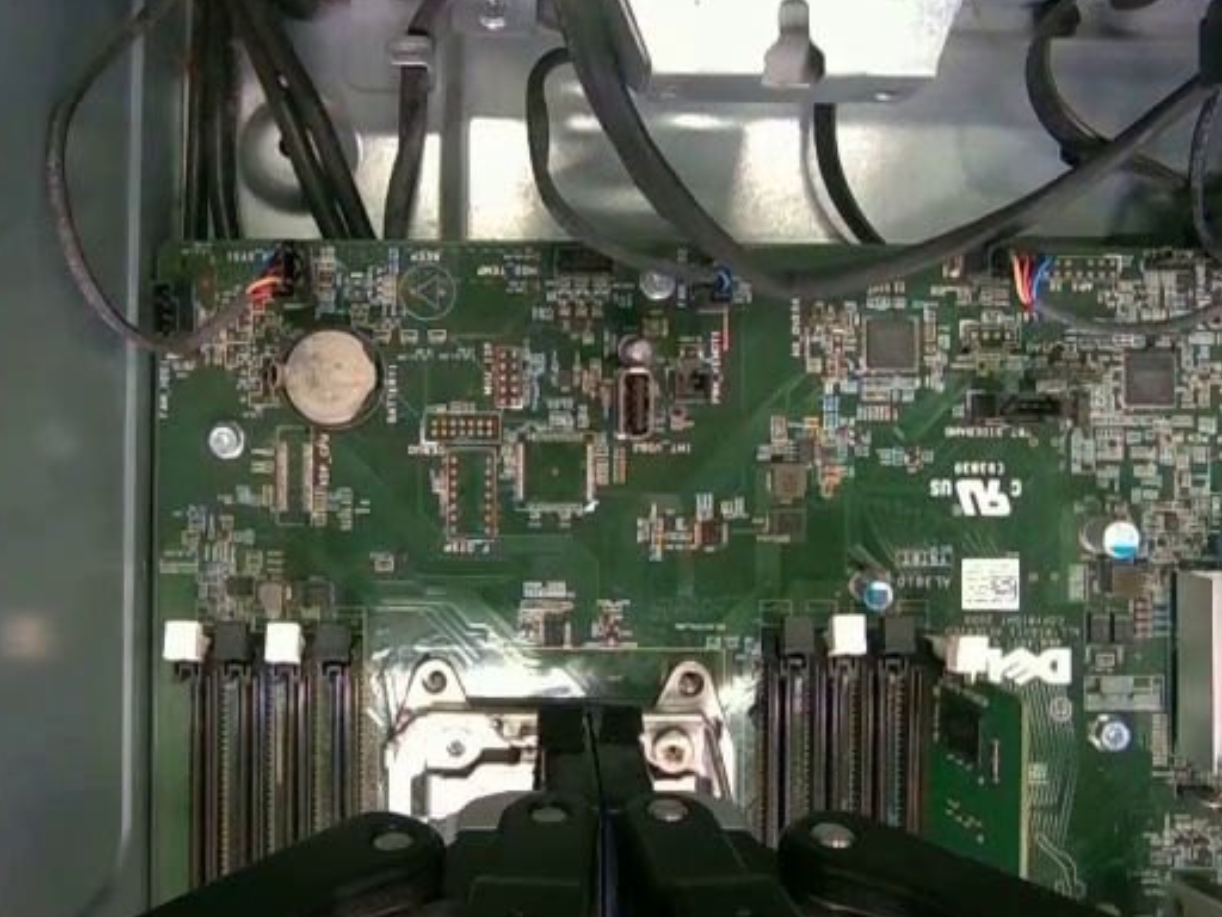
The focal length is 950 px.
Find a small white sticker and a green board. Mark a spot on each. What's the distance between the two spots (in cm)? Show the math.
Small white sticker: at (989, 579), depth: about 20.8 cm
Green board: at (545, 502), depth: about 20.8 cm
Gap across the image: about 9.9 cm
Depth gap = 20.8 - 20.8 = 0.0 cm
Straight-line distance = sqrt(gap across the image^2 + depth gap^2) = sqrt(9.9^2 + 0.0^2) = 9.9 cm
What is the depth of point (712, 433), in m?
0.21
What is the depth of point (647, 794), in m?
0.12
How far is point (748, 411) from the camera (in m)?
0.21
